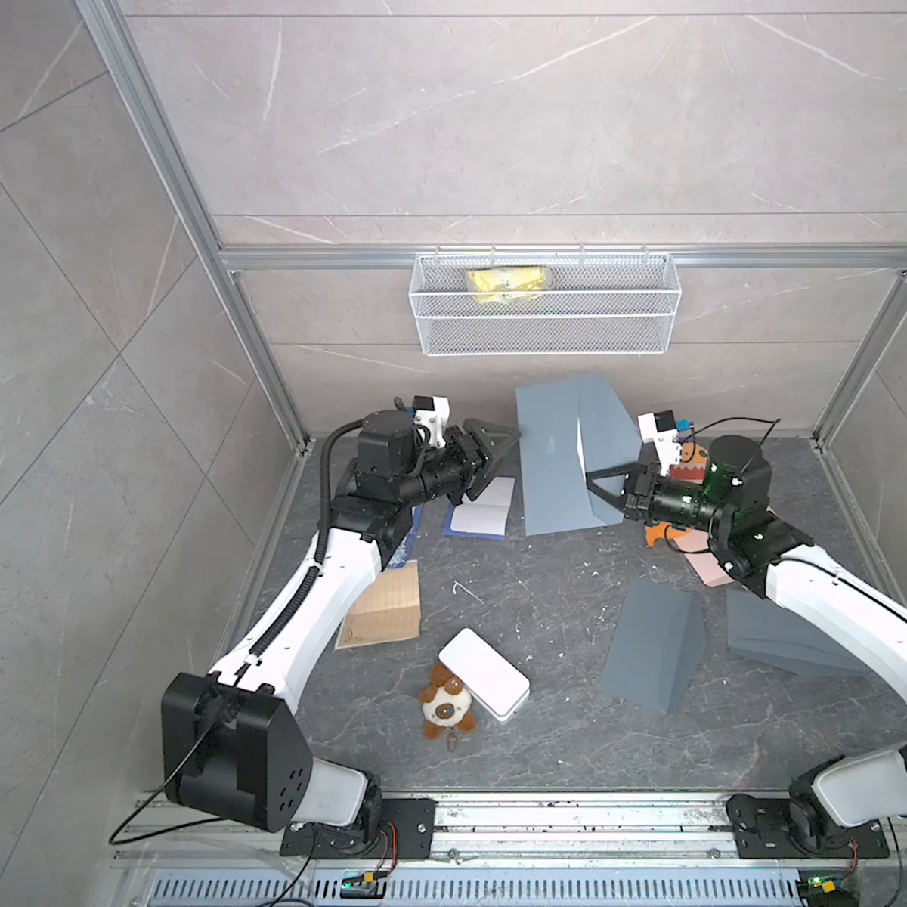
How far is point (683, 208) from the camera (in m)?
0.894
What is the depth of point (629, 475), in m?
0.704
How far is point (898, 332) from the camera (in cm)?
103.4
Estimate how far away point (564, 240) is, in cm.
92.8
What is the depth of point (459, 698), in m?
0.835
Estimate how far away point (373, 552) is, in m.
0.560
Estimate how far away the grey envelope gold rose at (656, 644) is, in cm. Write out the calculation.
Physical size ≈ 20.8 cm
Edges: (639, 700), (672, 587)
Size in pixels = √((672 − 639)² + (700 − 587)²) = 118 px
Focal length ≈ 550 px
Distance from the camera = focal length × physical size ÷ size in pixels = 550 × 20.8 ÷ 118 = 96.9 cm
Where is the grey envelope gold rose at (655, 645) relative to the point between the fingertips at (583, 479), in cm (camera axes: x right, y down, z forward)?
13.7, 27.5, 17.7
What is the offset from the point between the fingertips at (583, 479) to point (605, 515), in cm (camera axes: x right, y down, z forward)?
2.7, 4.6, -2.6
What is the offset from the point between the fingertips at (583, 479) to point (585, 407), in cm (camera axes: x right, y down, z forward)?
0.5, -10.0, 2.1
